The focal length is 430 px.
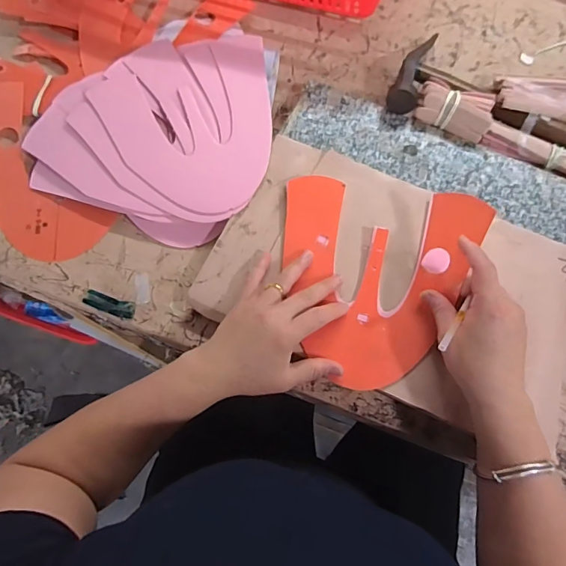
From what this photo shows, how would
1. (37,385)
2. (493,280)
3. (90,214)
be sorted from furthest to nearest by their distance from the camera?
(37,385) > (90,214) > (493,280)

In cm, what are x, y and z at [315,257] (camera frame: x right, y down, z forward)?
(3.3, -2.6, 44.1)

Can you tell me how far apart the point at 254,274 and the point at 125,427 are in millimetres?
178

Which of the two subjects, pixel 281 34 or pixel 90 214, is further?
pixel 281 34

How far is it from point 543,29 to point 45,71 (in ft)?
2.047

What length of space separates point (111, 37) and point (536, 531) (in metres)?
0.660

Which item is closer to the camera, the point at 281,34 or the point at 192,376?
the point at 192,376

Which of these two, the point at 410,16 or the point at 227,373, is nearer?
the point at 227,373

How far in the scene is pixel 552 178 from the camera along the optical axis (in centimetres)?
47.8

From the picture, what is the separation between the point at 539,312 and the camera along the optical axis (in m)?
0.430

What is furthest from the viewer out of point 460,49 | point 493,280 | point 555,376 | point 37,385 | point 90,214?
point 37,385

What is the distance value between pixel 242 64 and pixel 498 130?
30.1 cm

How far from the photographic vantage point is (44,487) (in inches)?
13.27

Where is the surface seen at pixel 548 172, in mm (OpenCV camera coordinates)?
(294, -122, 480)

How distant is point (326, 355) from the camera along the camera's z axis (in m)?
0.412

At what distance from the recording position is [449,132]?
493 mm

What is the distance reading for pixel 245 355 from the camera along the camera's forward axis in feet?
1.222

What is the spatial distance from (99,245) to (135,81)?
0.645 feet

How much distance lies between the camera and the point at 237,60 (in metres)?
0.498

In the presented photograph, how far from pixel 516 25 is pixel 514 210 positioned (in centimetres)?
27.2

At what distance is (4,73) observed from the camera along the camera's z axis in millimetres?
519

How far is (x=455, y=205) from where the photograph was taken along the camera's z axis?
1.346 feet

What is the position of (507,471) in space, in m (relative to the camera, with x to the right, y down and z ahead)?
(0.177, 0.148, 0.340)
